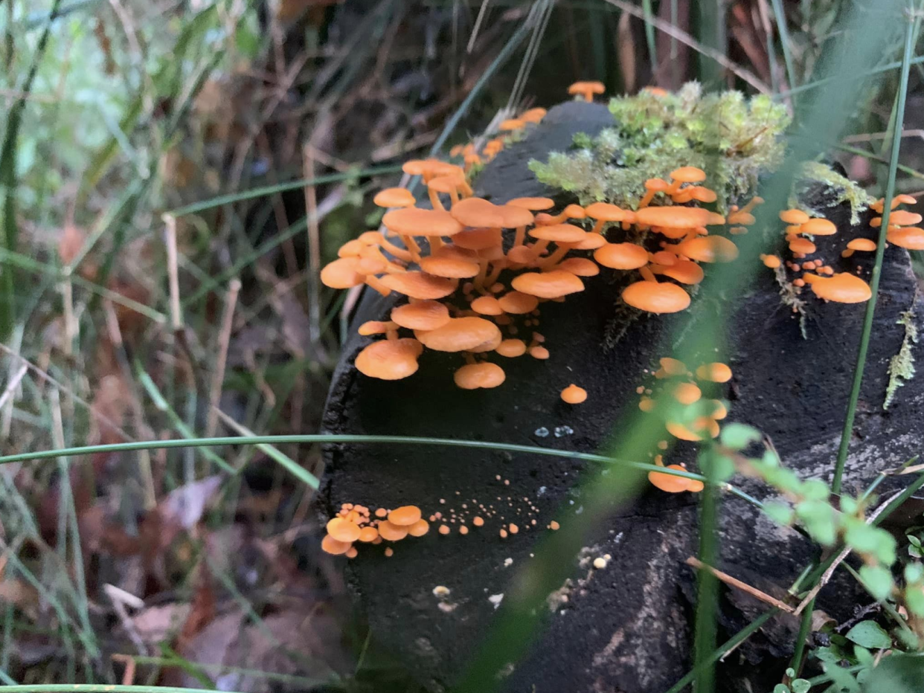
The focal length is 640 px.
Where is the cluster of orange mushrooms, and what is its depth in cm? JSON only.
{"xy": [516, 267], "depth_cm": 14.2}
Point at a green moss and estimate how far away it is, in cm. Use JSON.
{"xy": [672, 145], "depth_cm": 15.2}
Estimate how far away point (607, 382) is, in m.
0.147
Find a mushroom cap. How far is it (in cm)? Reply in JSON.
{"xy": [459, 334], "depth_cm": 12.5}
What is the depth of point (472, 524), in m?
0.147
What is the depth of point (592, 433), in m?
0.148
